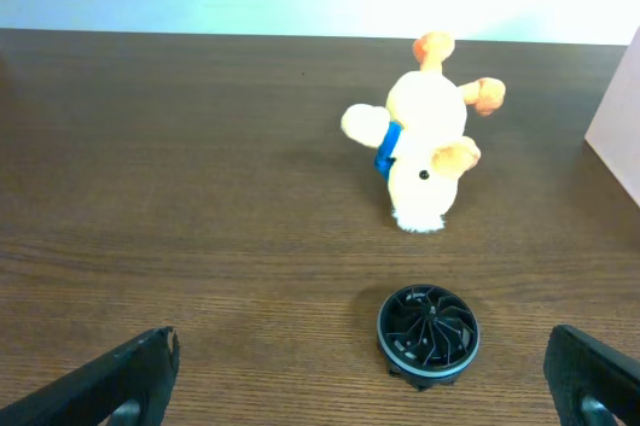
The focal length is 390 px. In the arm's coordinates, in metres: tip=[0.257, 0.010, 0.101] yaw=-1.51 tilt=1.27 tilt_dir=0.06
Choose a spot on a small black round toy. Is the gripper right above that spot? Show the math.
Small black round toy: at (428, 324)
Where the gripper would land: below the image
Error right in the image ≈ 0.034 m
Error up in the image ≈ 0.058 m
Image right, in the arm's axes = (cos(yaw), sin(yaw)) = (cos(-1.51), sin(-1.51)) = (0.061, -0.998)
Image up, in the arm's axes = (-sin(yaw), cos(yaw)) = (0.998, 0.061)
Move = error right · image right + error up · image up = 0.034 · (0.061, -0.998) + 0.058 · (0.998, 0.061) = (0.060, -0.030) m
Target = tip + move = (0.257, 0.010) + (0.060, -0.030) = (0.317, -0.020) m
Distance to move = √(0.060² + (-0.030)²) = 0.067 m
Lined up (within 0.02 m)? 0.067 ≥ 0.02, so no
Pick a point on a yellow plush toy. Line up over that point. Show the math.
Yellow plush toy: at (428, 153)
Where the gripper would land: below the image
Error right in the image ≈ 0.045 m
Error up in the image ≈ 0.174 m
Image right, in the arm's axes = (cos(yaw), sin(yaw)) = (cos(-1.51), sin(-1.51)) = (0.061, -0.998)
Image up, in the arm's axes = (-sin(yaw), cos(yaw)) = (0.998, 0.061)
Move = error right · image right + error up · image up = 0.045 · (0.061, -0.998) + 0.174 · (0.998, 0.061) = (0.176, -0.034) m
Target = tip + move = (0.257, 0.010) + (0.176, -0.034) = (0.433, -0.024) m
Distance to move = √(0.176² + (-0.034)²) = 0.179 m
Lined up to begin with (within 0.02 m)? 0.179 ≥ 0.02, so no
